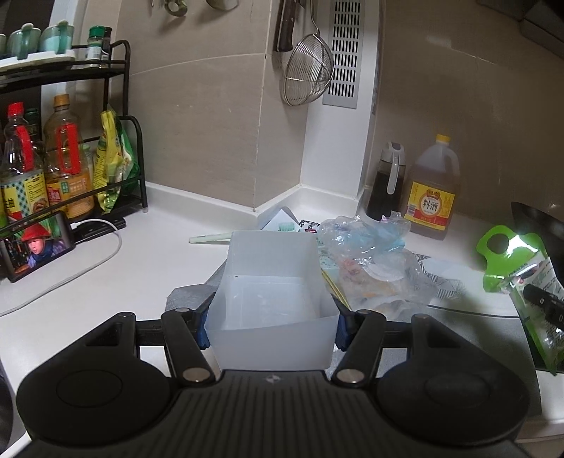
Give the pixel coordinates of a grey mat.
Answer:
(491, 336)

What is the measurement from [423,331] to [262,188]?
434 mm

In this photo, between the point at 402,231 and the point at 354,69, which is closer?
the point at 402,231

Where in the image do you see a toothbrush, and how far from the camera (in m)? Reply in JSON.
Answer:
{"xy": [218, 237], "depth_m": 0.465}

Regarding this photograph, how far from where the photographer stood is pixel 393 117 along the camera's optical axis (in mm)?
620

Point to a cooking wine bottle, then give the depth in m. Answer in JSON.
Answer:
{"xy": [431, 190], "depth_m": 0.543}

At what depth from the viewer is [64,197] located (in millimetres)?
379

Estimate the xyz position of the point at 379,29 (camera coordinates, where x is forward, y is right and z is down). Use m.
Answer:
(0.449, 0.251, -0.496)

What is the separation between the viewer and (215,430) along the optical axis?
41 mm

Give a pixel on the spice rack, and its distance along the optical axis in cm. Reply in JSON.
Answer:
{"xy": [141, 160], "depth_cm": 51.4}

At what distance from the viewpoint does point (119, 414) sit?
39 millimetres

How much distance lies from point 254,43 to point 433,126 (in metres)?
0.52

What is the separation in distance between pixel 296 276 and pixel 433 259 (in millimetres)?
379

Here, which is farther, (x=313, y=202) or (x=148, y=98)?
(x=313, y=202)

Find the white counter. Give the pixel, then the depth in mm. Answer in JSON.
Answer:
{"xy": [105, 282], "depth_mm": 336}

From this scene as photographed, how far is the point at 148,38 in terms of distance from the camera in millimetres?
420

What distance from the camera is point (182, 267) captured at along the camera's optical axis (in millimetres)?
394

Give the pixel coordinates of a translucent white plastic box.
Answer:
(269,299)

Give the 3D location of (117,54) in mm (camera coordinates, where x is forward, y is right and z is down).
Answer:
(443, -393, -449)

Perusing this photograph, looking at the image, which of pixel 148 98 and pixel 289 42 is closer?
pixel 289 42

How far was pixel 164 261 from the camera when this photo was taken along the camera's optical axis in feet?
1.33

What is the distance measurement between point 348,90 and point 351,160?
0.17 m

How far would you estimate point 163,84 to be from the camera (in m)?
0.45
